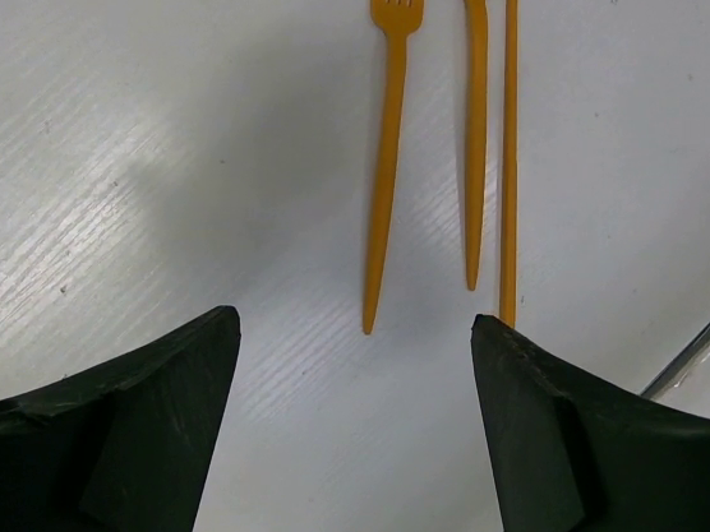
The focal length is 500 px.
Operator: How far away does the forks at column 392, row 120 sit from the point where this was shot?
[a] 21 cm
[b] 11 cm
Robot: [a]
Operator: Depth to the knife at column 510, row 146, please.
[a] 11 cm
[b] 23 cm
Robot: [b]
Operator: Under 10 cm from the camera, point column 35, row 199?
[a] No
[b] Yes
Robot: [a]
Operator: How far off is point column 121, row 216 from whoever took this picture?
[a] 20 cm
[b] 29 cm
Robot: [a]
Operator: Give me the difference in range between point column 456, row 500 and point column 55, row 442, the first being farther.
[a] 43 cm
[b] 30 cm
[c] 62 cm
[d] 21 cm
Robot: [d]
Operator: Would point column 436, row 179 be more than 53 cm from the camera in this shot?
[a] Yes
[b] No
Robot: [b]
